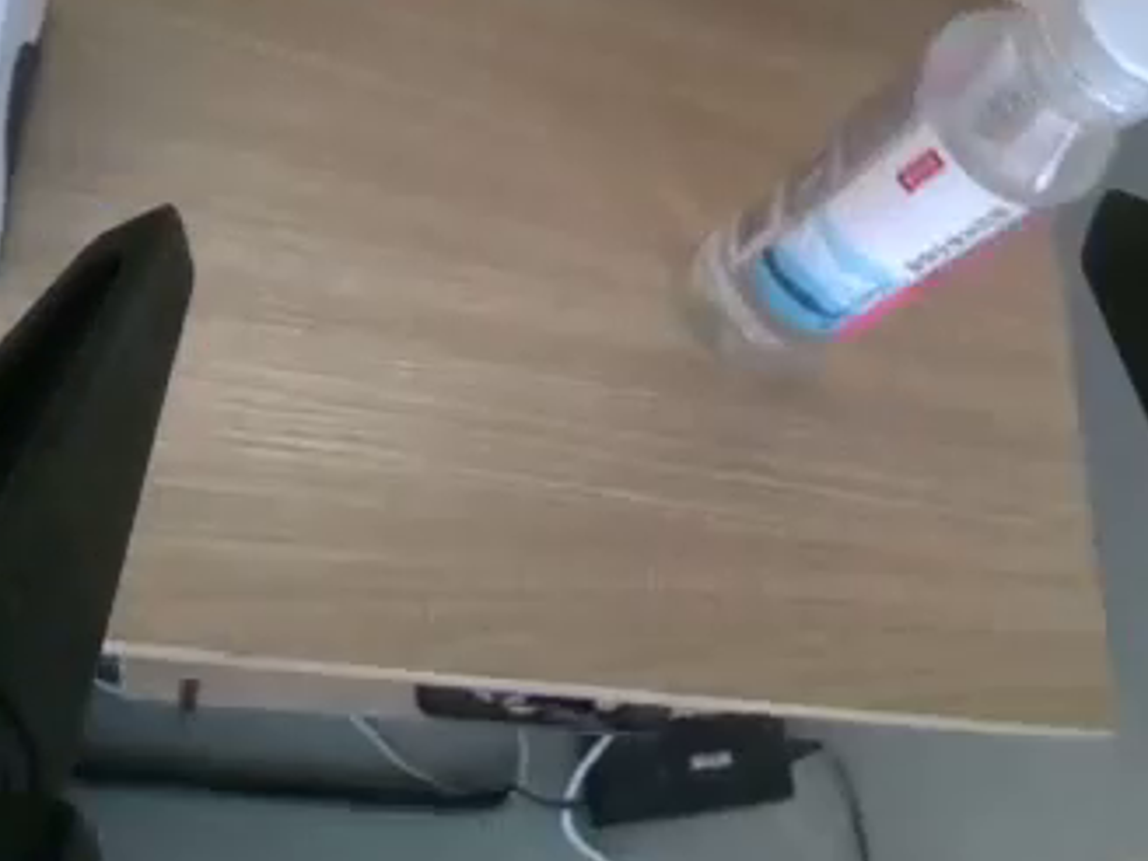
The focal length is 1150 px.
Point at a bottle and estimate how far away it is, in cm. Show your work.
Position in the image: (978, 145)
Opposite edges: (897, 84), (990, 236)
Apparent span = sqrt((990 - 897)^2 + (236 - 84)^2) = 178 px
Actual span ≈ 5.0 cm
Depth = focal length * actual span / apparent span = 1150 * 5.0 / 178 = 32.3 cm
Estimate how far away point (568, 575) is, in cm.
39.8
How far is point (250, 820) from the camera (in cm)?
100.0
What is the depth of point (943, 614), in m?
0.45
